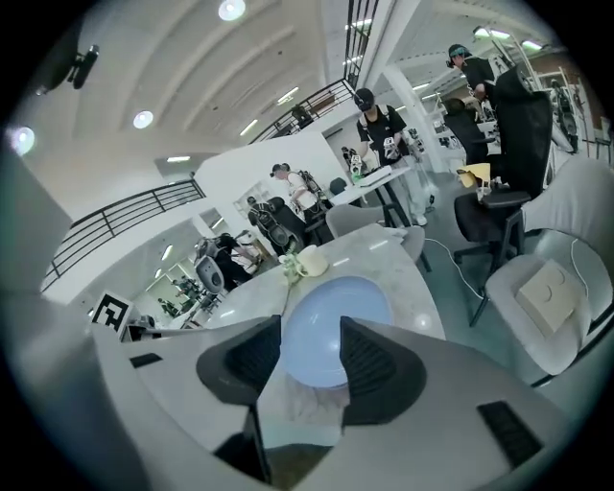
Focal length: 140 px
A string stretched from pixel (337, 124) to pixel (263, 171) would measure 3.0 m.
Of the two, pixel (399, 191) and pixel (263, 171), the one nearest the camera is pixel (399, 191).
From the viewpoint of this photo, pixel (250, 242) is 3.9 m away.
